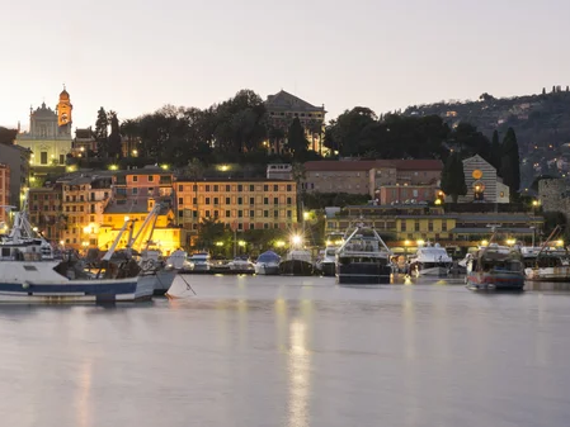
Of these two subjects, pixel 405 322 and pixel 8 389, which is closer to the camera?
pixel 8 389

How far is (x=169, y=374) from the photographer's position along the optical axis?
3373 centimetres

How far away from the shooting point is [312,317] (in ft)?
180

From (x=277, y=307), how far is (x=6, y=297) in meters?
14.9

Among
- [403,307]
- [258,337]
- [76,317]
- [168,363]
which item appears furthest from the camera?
[403,307]

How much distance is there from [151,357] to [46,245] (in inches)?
959

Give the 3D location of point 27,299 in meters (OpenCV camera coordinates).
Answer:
(-13.75, 4.61, 58.43)

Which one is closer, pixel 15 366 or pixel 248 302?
pixel 15 366

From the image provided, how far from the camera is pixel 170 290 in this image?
79.6 meters

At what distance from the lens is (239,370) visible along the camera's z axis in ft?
114

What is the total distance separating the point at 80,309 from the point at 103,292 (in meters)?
2.81

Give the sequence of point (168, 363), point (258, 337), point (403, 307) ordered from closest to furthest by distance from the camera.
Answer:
point (168, 363) → point (258, 337) → point (403, 307)

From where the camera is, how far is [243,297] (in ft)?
238

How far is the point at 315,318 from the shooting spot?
53965 millimetres

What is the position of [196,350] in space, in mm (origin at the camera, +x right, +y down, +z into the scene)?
(-3240, 4999, 40020)

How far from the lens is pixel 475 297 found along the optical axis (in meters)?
73.0

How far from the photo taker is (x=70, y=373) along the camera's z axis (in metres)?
34.0

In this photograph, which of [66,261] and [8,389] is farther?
[66,261]

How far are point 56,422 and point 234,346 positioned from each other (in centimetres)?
1567

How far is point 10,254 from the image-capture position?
2241 inches

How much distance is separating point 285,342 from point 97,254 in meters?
30.2

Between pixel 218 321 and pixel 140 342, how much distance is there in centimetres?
1003

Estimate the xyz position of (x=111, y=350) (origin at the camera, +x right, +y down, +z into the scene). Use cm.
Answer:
(-634, 500, 3997)
